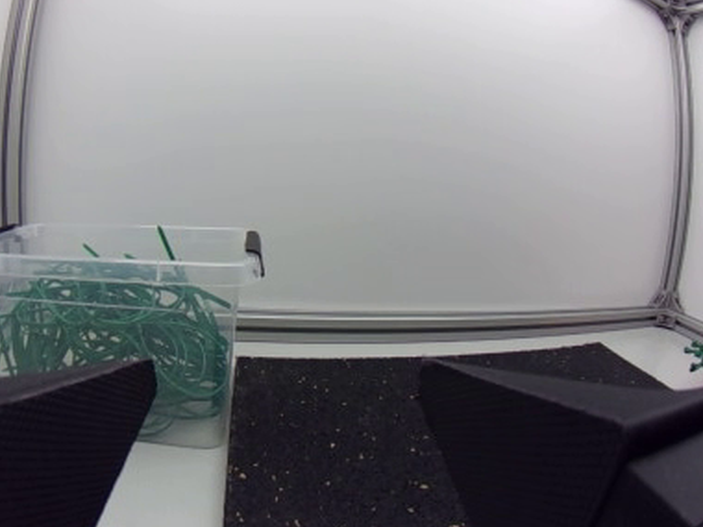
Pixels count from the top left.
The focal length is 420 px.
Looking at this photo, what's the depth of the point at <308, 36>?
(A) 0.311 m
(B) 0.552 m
(B)
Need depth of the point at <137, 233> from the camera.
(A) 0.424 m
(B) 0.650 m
(A)
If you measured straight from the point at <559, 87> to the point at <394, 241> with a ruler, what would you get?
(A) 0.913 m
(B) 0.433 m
(B)
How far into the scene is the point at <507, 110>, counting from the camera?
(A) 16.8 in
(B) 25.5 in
(B)
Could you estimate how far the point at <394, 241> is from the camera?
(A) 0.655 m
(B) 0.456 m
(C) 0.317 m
(A)
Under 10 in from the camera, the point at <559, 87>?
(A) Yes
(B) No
(B)
